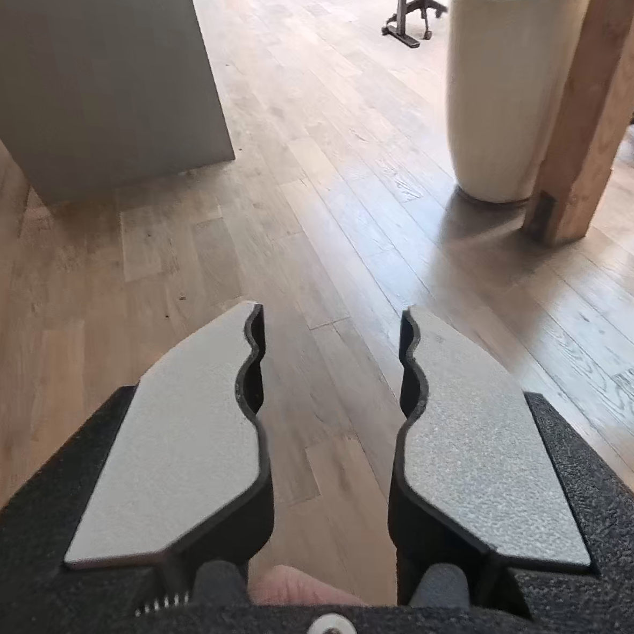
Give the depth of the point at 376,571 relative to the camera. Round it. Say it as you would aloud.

One hundred five centimetres

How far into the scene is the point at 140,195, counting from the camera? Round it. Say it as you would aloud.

Two hundred forty-six centimetres

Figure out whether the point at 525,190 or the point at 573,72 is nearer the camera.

The point at 573,72

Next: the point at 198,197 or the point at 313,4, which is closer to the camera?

The point at 198,197

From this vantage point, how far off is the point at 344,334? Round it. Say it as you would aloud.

One hundred sixty centimetres

